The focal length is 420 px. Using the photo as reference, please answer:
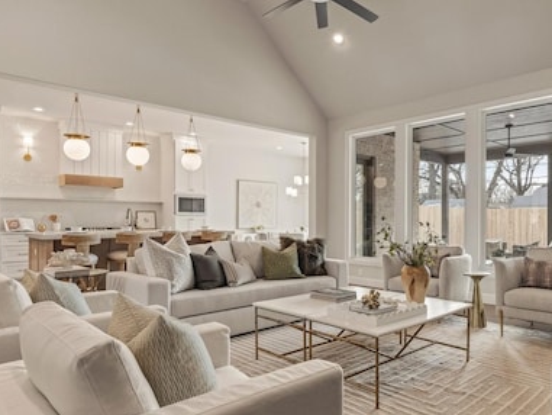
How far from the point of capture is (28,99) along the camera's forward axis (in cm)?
689

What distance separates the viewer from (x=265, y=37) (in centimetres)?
657

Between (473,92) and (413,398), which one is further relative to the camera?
(473,92)

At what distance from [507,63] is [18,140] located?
26.0ft

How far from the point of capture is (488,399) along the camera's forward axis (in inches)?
95.4

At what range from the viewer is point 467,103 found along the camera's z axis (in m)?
5.45

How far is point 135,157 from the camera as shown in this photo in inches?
248

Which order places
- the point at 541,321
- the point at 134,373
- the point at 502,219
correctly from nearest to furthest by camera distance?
1. the point at 134,373
2. the point at 541,321
3. the point at 502,219

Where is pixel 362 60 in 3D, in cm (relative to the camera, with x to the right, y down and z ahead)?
(126, -209, 598)

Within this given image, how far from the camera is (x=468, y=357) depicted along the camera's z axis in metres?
3.09

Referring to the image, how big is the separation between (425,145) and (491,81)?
1396mm

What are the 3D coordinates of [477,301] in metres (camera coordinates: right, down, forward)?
(2.00, 0.93, 3.95)

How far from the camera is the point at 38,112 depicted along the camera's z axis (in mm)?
7774

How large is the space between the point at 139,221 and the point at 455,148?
20.9ft

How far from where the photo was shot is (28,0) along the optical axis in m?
4.65

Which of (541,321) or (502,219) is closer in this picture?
(541,321)

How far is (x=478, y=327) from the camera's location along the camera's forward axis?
3944 millimetres

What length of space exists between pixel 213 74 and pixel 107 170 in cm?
374

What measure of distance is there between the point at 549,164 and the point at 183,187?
6848 millimetres

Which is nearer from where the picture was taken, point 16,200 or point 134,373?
point 134,373

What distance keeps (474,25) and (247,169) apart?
21.8 feet

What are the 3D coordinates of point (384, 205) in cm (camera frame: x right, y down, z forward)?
(181, -3, 681)

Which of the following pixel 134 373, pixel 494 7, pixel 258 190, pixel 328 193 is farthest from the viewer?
pixel 258 190
